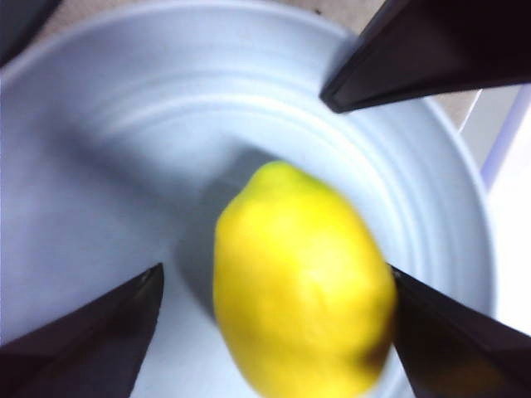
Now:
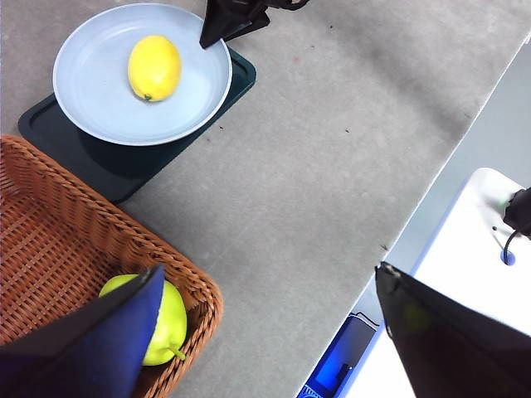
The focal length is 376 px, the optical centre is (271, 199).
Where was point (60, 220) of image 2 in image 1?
out of view
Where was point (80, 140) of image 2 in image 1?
out of view
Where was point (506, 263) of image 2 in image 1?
out of view
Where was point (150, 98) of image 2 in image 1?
out of view
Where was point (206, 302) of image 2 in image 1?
out of view
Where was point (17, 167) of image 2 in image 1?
out of view
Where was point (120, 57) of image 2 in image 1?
out of view
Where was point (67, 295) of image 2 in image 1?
out of view
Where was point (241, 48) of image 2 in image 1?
out of view
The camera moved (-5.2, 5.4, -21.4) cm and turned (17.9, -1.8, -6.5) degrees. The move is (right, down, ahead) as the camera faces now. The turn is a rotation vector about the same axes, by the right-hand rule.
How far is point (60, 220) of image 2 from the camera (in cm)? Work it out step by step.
Same point in image 1: out of view, so can't triangulate
Estimated depth ≈ 39.5 cm
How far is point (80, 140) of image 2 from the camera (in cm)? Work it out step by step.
Same point in image 1: out of view, so can't triangulate
Estimated depth ≈ 43.9 cm
